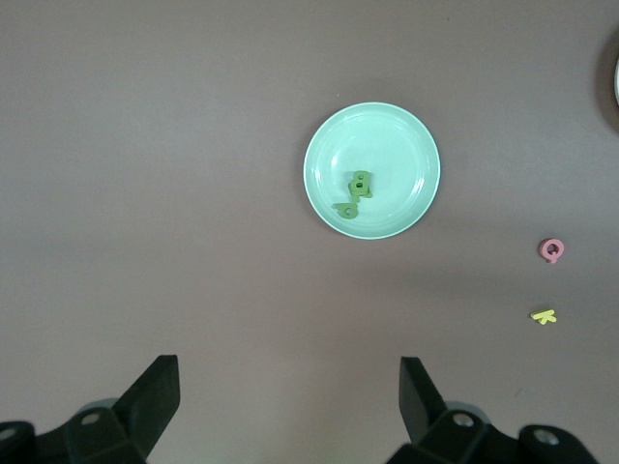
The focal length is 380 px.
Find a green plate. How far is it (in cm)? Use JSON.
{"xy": [379, 139], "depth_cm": 56.4}
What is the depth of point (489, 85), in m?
0.55
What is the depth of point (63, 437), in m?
0.10
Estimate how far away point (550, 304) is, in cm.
59.9
